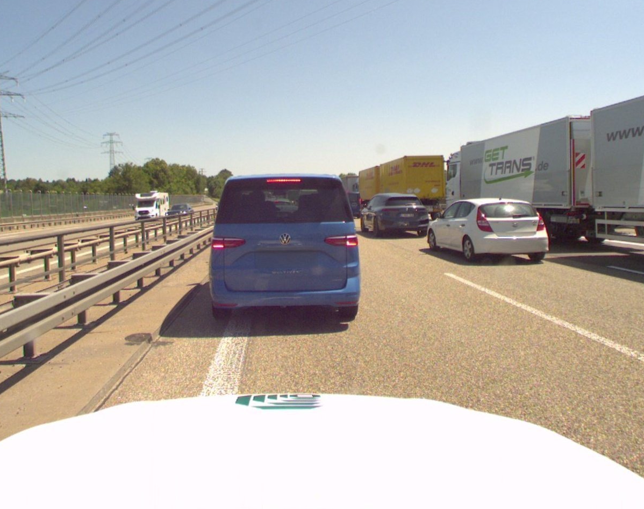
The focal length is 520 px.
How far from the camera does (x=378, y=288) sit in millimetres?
9028

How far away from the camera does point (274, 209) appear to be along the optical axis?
6.30 metres

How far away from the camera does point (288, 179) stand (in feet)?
20.2

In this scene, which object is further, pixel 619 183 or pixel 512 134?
pixel 512 134

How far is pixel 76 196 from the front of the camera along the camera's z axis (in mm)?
59846

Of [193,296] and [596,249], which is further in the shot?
[596,249]

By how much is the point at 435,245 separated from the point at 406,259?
2.24 meters

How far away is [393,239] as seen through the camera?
19274 millimetres

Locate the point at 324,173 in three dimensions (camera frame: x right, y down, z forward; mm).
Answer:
(10, -1076, 6923)

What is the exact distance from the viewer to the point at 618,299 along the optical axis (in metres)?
8.13

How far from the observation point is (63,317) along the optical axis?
461 centimetres

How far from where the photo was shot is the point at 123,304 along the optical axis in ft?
24.1

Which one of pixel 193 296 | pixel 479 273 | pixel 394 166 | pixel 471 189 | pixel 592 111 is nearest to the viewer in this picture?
pixel 193 296

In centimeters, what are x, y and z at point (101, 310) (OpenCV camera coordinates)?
(-298, 74, 684)

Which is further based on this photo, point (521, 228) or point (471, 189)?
point (471, 189)

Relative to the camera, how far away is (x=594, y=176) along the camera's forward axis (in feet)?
43.9

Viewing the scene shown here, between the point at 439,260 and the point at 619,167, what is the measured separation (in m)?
4.62

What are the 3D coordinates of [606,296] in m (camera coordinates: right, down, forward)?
(4.20, 0.58, 8.40)

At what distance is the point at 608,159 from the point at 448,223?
3.95 meters

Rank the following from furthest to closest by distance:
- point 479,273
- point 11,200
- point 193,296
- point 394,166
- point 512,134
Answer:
point 11,200, point 394,166, point 512,134, point 479,273, point 193,296

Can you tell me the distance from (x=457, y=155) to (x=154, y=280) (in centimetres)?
1734

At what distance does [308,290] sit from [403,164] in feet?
91.6

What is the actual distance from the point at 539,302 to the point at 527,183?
10.2 m
